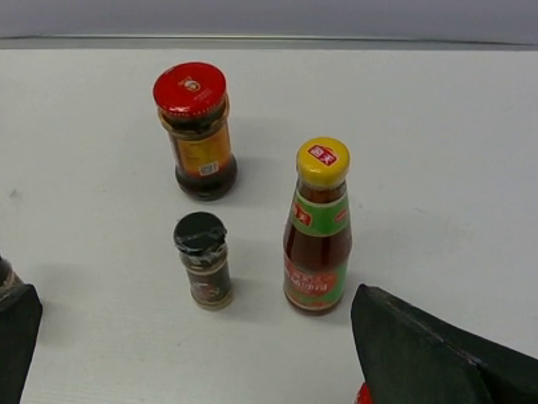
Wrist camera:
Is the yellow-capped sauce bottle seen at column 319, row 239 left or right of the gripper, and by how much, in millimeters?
89 millimeters to the right
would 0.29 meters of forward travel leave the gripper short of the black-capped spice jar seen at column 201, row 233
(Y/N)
N
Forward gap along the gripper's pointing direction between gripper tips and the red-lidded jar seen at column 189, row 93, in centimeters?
29.8 centimeters
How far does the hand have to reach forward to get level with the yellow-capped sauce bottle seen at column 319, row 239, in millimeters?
152 millimeters
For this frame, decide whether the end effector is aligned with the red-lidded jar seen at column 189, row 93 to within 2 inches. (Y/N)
N
